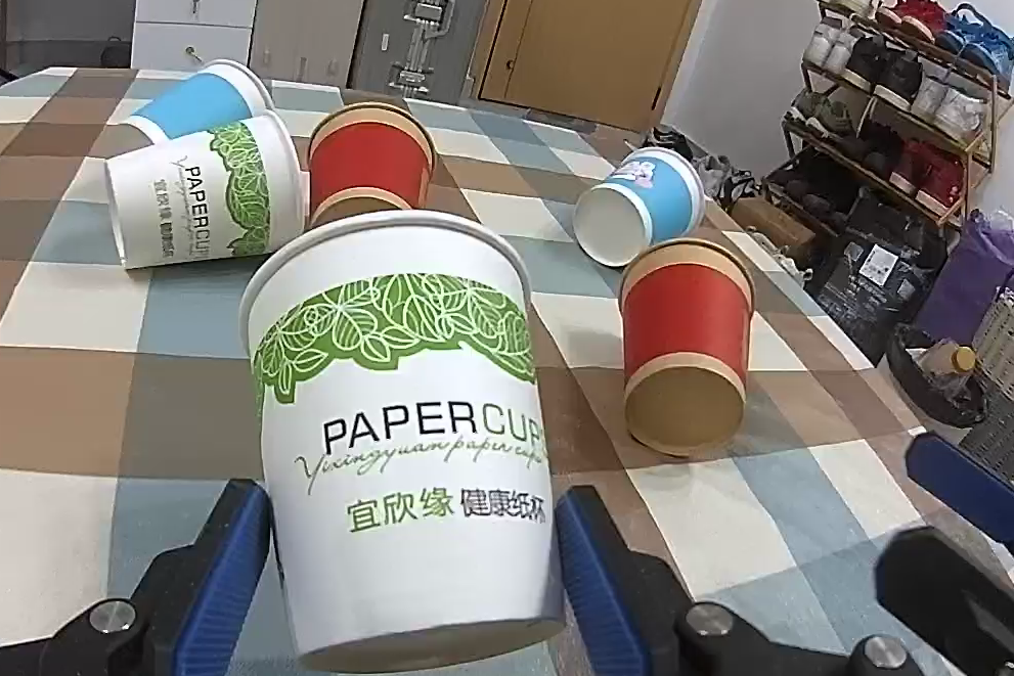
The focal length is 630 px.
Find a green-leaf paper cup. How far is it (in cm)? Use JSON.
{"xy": [402, 426], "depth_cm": 11.5}
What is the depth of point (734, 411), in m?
0.237
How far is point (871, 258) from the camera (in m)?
1.364
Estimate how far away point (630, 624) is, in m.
0.081
